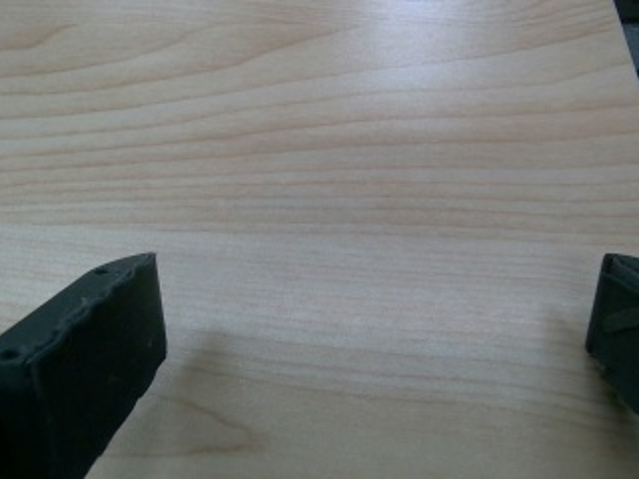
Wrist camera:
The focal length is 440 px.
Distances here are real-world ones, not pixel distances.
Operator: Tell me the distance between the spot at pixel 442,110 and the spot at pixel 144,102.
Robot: 3.8 inches
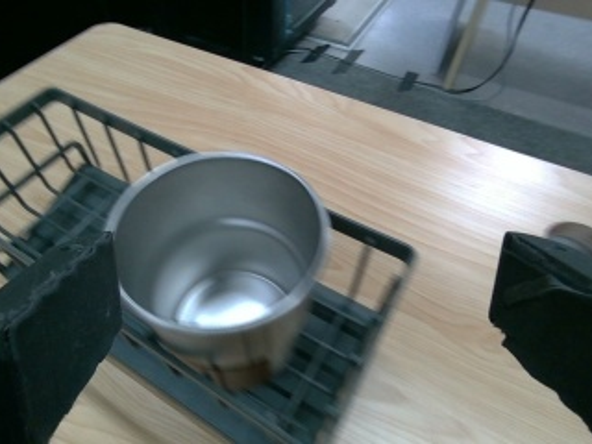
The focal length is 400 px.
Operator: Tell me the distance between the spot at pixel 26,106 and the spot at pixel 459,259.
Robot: 11.6 inches
